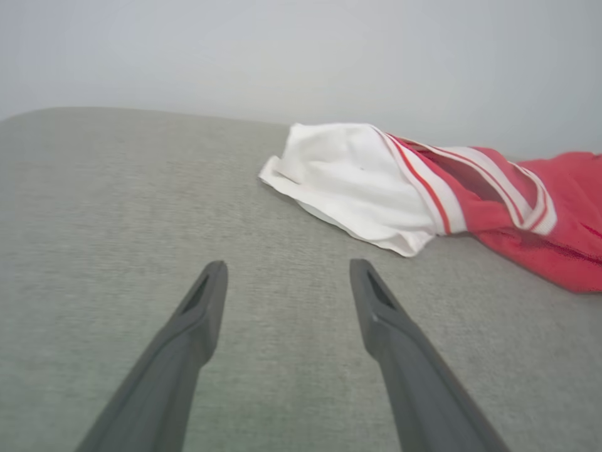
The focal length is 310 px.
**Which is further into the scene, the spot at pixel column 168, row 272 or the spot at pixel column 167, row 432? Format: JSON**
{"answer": "spot at pixel column 168, row 272"}

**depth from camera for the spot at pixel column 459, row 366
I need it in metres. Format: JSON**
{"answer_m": 0.167}

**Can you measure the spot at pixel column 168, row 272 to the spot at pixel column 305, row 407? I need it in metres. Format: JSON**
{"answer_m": 0.108}

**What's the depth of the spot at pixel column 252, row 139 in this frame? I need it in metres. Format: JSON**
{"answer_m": 0.322}

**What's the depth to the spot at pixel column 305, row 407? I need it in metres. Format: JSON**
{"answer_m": 0.146}

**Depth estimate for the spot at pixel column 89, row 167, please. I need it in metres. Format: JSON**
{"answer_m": 0.259}

